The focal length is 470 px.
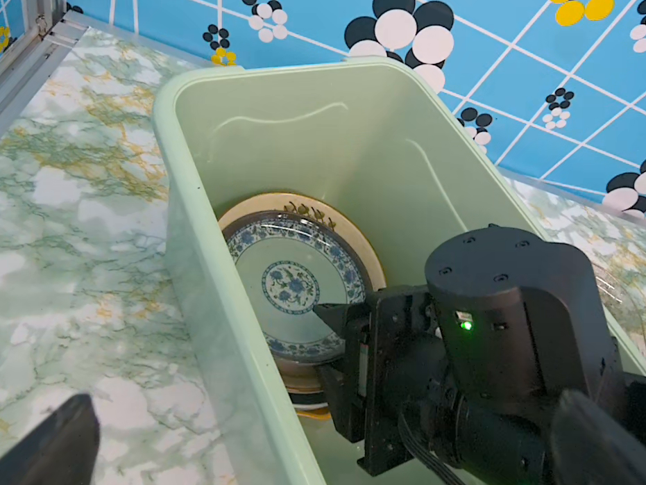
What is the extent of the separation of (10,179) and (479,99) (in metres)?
0.593

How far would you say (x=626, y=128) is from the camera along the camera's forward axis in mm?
694

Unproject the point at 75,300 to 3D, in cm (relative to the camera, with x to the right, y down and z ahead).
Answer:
(-21.2, 4.3, 41.0)

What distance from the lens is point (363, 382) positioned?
0.303 metres

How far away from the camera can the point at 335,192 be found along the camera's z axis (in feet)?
1.714

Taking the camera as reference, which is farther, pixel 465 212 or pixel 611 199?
pixel 611 199

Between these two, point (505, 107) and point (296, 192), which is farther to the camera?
point (505, 107)

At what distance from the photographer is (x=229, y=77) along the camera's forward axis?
1.118 feet

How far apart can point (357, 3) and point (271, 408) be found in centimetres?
48.8

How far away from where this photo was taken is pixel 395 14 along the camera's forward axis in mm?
570

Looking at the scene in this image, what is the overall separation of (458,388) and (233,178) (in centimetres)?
27.2

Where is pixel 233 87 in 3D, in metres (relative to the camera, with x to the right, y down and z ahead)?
(-0.070, -0.115, 0.349)

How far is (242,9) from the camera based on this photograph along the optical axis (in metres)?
0.573

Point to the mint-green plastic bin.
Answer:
[197, 283]

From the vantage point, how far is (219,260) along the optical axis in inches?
10.24

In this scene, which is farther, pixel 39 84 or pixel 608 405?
pixel 39 84

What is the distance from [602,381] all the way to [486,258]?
64 mm

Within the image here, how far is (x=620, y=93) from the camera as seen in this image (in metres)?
0.648
